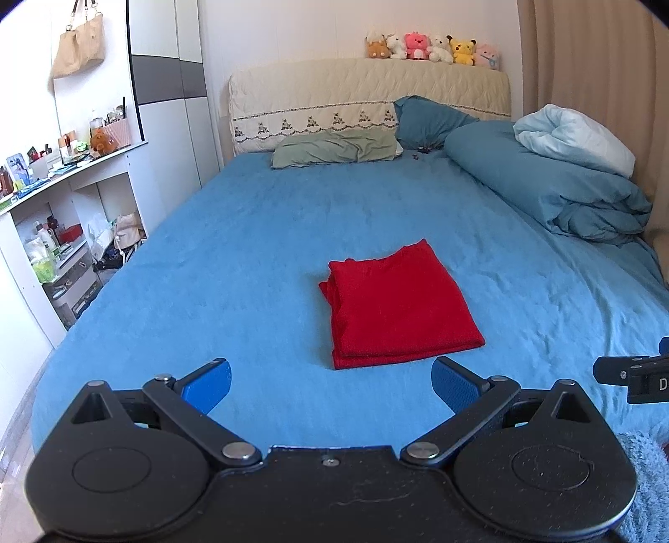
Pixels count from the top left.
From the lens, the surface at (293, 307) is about 0.536 m away.
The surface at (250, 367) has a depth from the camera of 0.430 m.
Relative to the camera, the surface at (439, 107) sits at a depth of 1.471 m.
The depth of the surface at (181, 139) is 1.394 m.
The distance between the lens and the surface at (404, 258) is 0.620 m.
